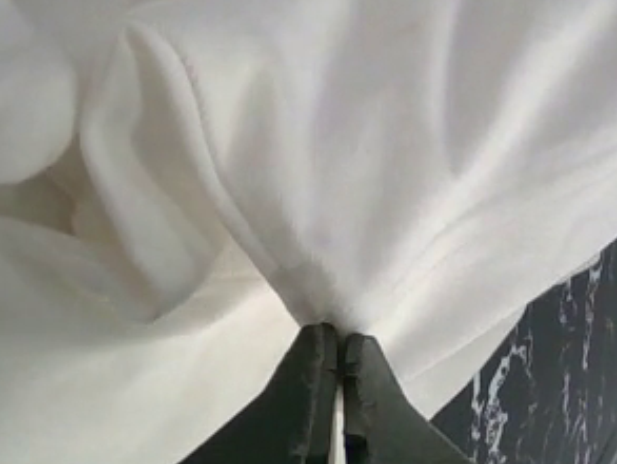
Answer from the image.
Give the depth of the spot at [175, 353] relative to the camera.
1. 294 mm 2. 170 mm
2
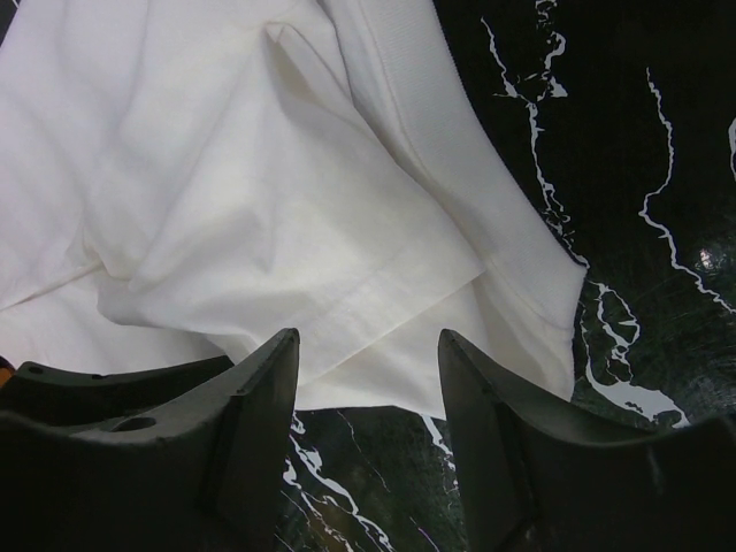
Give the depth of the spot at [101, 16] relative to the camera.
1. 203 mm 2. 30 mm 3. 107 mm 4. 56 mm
1
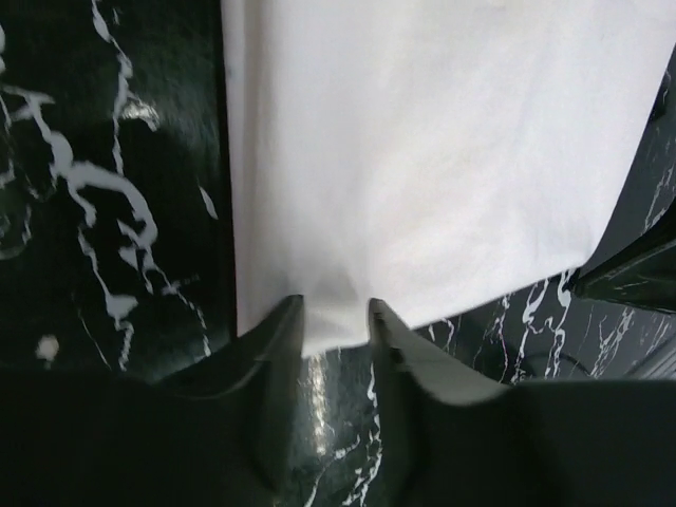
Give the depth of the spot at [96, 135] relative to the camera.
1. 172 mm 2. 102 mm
2
